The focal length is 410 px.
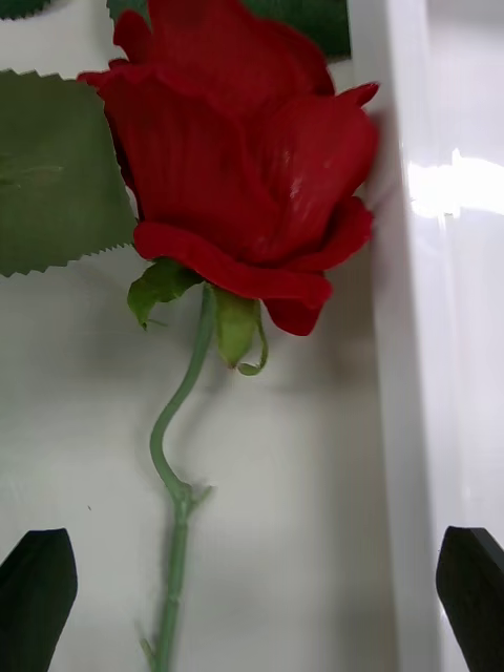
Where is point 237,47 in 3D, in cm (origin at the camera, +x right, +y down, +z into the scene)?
(-0.2, -6.3, 8.9)

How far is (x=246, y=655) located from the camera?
15.3 centimetres

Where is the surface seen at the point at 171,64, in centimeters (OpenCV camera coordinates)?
(-1.7, -6.3, 9.4)

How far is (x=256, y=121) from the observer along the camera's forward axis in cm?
9.3

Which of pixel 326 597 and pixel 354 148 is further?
pixel 326 597

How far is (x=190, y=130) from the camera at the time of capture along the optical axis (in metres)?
0.092

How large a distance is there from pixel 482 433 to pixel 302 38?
0.144 metres

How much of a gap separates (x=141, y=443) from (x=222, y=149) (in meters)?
0.105

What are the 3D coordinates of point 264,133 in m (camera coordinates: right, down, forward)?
(0.004, -0.046, 0.093)

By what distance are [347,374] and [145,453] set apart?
8.0 cm

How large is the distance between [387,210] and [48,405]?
132mm

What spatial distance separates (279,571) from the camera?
154mm

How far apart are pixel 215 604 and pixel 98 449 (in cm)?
7.2

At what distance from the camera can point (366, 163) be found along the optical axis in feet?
0.374

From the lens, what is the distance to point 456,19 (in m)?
0.150

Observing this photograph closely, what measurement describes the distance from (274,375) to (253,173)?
0.081m

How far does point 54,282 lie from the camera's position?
147mm

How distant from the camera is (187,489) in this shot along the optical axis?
150 mm

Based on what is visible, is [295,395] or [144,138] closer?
[144,138]

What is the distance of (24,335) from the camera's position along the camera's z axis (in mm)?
146

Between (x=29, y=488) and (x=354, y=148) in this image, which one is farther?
(x=29, y=488)
